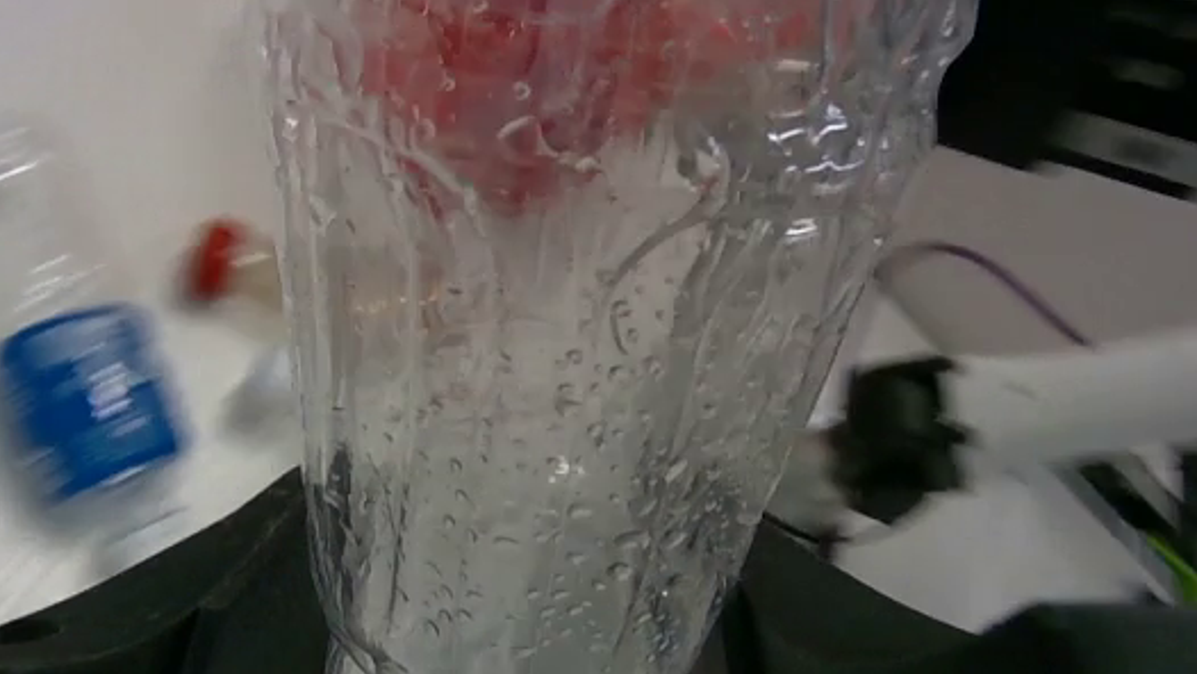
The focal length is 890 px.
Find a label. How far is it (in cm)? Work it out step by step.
Position in the image: (85, 395)
Edge pixels: (61, 317), (115, 481)
Size in the image = √((115 - 61)² + (481 - 317)²) = 173 px
Actual size ≈ 7.0 cm
Depth = focal length · actual size / size in the image = 890 · 7.0 / 173 = 36.0 cm
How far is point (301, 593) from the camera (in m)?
0.113
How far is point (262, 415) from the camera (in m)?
0.457
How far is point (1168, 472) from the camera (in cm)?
103.2
